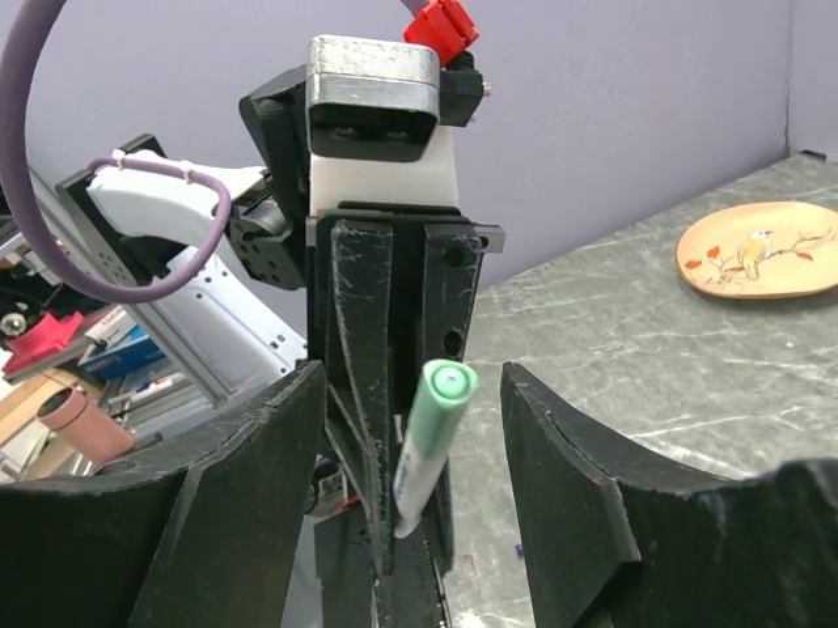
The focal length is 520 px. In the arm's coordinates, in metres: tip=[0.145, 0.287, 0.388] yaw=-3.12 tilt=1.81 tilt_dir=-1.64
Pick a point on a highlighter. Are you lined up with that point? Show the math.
Highlighter: at (447, 386)
Where the gripper would land if lowered vertically: below the picture
Gap right in the picture ~ 0.019 m
Gap up in the picture ~ -0.036 m (measured in the arm's xy plane; from this camera angle, the point appears above the landing spot)
Picture right, in the arm's axes = (cos(yaw), sin(yaw)) = (cos(-3.12), sin(-3.12)) = (-1.000, -0.022)
Picture up, in the arm's axes = (-sin(yaw), cos(yaw)) = (0.022, -1.000)
Move = gap right * picture right + gap up * picture up = 0.019 * (-1.000, -0.022) + (-0.036) * (0.022, -1.000) = (-0.020, 0.036) m
Goal = tip + move = (0.145, 0.287) + (-0.020, 0.036) = (0.125, 0.323) m
Length of the move = sqrt((-0.020)**2 + 0.036**2) = 0.041 m
Lined up (within 0.02 m)? 0.041 >= 0.02, so no
